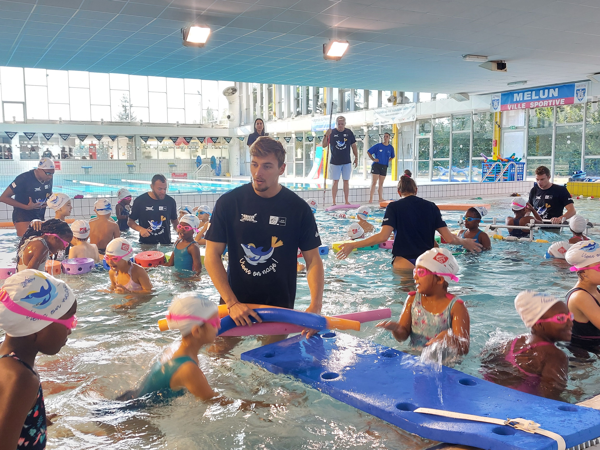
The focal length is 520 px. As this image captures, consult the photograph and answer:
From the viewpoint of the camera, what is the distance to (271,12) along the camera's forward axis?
846 cm

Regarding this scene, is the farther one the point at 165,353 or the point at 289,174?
the point at 289,174

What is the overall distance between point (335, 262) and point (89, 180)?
25.9 metres

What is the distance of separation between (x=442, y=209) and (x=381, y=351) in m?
10.5

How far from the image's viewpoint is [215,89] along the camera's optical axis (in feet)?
124

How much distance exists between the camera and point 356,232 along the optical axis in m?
7.93

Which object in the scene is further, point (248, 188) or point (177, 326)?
point (248, 188)

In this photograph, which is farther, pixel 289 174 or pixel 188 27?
pixel 289 174

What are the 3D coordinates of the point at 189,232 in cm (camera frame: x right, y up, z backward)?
(-130, -8, -612)

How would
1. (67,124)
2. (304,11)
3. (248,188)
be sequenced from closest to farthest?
(248,188)
(304,11)
(67,124)

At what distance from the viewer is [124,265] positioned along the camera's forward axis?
16.9 ft

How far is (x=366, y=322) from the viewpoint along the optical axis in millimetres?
4234

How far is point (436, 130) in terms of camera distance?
22672 mm

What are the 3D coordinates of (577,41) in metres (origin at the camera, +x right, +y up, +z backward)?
(5.81, 3.84, -10.91)

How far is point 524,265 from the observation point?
6.98 m

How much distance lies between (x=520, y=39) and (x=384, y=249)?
5.73 meters

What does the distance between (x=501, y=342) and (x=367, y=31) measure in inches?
294

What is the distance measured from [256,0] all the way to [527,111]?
46.8ft

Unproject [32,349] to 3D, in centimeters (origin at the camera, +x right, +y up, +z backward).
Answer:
(-94, -44, -184)

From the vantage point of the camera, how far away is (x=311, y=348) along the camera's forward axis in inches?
131

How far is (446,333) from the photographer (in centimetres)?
329

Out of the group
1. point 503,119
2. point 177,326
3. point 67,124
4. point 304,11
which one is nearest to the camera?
point 177,326

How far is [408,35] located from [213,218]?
327 inches
